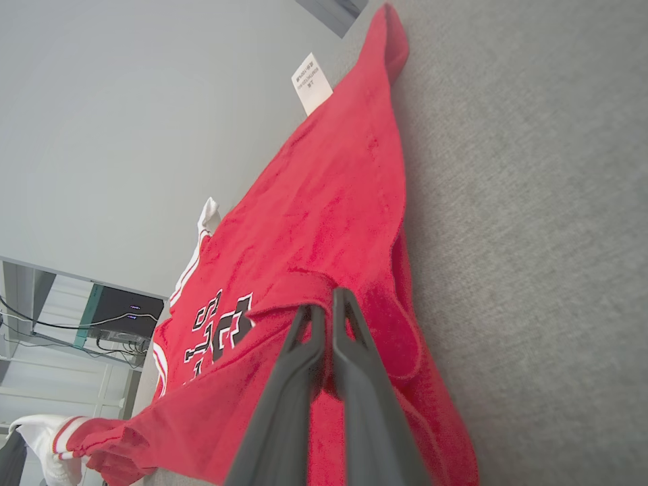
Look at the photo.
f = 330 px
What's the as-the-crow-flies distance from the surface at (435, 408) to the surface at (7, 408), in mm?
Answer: The real-world distance between the surface at (435, 408) and the surface at (7, 408) is approximately 2851 mm.
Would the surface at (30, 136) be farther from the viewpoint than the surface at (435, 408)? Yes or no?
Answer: yes
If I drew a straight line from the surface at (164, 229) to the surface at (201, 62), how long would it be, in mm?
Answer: A string stretched from the surface at (164, 229) to the surface at (201, 62) would measure 467 mm.
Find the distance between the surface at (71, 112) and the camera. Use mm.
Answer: The photo places the surface at (71, 112) at a depth of 656 mm.
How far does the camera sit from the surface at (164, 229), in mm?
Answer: The surface at (164, 229) is at a depth of 908 mm.
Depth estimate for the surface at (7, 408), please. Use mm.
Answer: From the lens, the surface at (7, 408) is about 1891 mm away.
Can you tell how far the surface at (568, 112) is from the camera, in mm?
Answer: The surface at (568, 112) sits 102 mm from the camera.
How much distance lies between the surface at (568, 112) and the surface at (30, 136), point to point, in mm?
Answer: From the surface at (568, 112) to the surface at (30, 136) it is 913 mm.
